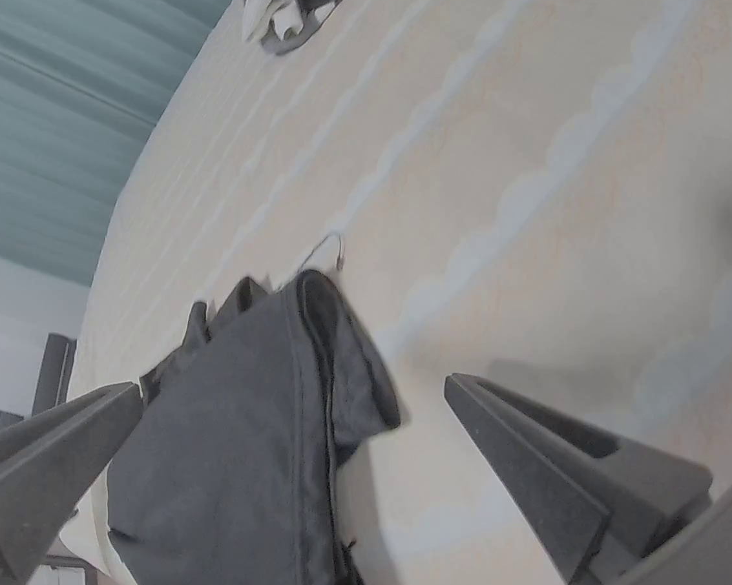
(1) From where the camera sits, does the spot at pixel (57, 4) lie nearer than the spot at pixel (388, 61)?
Solution: No
(2) Say how far the spot at pixel (498, 72) is from the spot at pixel (322, 375). Reply in plain English.
Solution: The distance is about 6 inches.
(3) Which has more distance from the camera: the spot at pixel (498, 72) or the spot at pixel (161, 83)? Reply in plain English.
Solution: The spot at pixel (161, 83), it's more distant.
(4) Depth of the spot at pixel (322, 375) from the viewer? Reply in plain English.
Solution: I'd say 6 inches.
(5) Estimate the distance from the camera to the spot at pixel (365, 135). Reply in plain English.
Solution: Looks like 8 inches.
(6) distance from camera to the spot at pixel (147, 86)? Reply in plain English.
Solution: Roughly 46 inches from the viewpoint.
